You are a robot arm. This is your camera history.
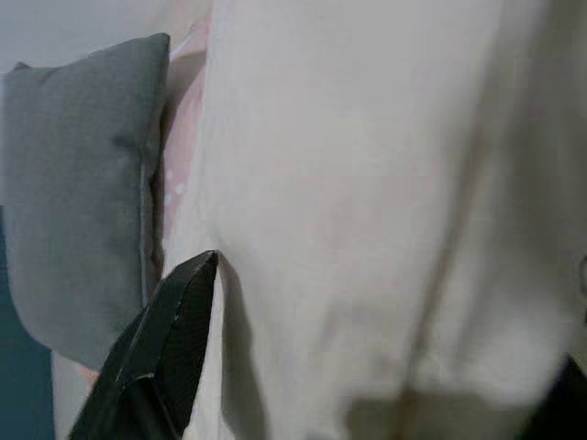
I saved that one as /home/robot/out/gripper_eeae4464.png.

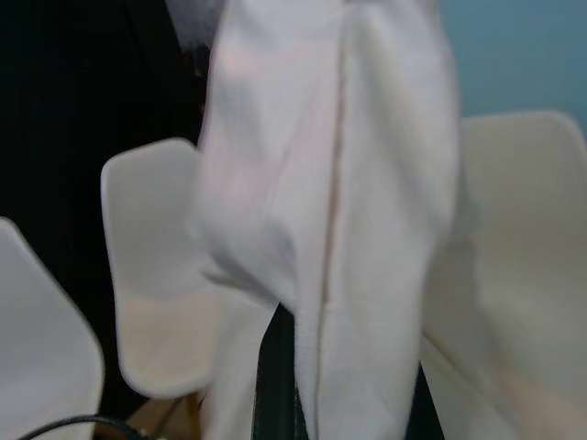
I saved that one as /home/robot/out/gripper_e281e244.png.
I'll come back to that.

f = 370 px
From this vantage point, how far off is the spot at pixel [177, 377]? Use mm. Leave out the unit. 815
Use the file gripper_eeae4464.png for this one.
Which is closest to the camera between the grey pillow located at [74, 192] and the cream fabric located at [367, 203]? cream fabric
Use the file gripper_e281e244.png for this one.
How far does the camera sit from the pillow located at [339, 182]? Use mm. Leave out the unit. 75
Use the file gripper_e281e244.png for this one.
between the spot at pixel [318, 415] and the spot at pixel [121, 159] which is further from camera spot at pixel [121, 159]
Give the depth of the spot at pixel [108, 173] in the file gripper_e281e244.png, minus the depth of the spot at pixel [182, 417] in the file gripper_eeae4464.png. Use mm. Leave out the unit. 805
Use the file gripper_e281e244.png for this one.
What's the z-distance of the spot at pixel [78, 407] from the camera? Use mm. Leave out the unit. 785
